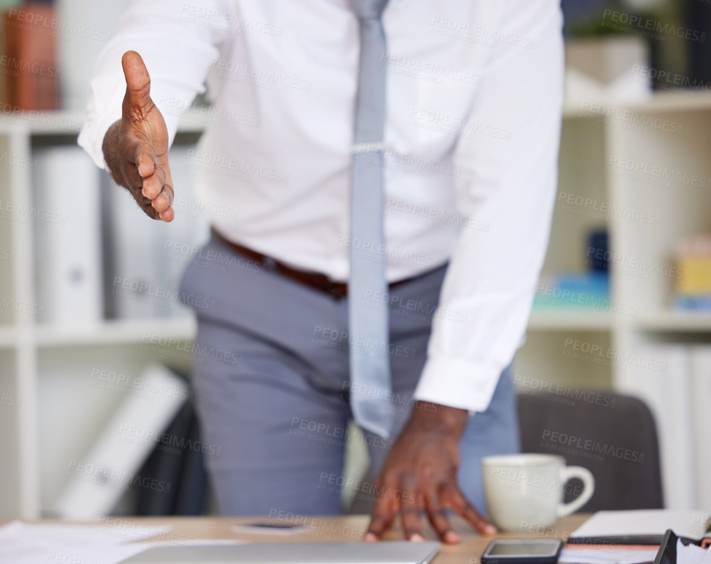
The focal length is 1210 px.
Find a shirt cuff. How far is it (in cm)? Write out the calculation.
Location: (458, 383)
Edge pixels: (417, 382), (497, 382)
Size in the image = 497 - 417 = 80 px
Actual size: about 9.2 cm
Depth = focal length * actual size / size in the image = 1210 * 9.2 / 80 = 139.2 cm
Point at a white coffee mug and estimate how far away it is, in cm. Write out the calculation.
Location: (531, 489)
Edge pixels: (484, 491), (593, 488)
Size in the image = sqrt((593 - 484)^2 + (491 - 488)^2) = 109 px
Actual size: about 11.5 cm
Depth = focal length * actual size / size in the image = 1210 * 11.5 / 109 = 127.7 cm
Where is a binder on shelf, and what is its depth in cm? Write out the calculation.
Location: (67, 237)
Edge pixels: (63, 146), (72, 325)
Size in the image = sqrt((72 - 63)^2 + (325 - 146)^2) = 179 px
Actual size: about 33.7 cm
Depth = focal length * actual size / size in the image = 1210 * 33.7 / 179 = 227.8 cm
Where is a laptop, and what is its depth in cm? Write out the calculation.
Location: (294, 553)
Edge pixels: (123, 562), (438, 549)
Size in the image = sqrt((438 - 123)^2 + (562 - 549)^2) = 315 px
Actual size: about 30.4 cm
Depth = focal length * actual size / size in the image = 1210 * 30.4 / 315 = 116.8 cm
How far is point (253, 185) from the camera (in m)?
1.55
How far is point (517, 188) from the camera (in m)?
1.42
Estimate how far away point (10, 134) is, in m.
2.23
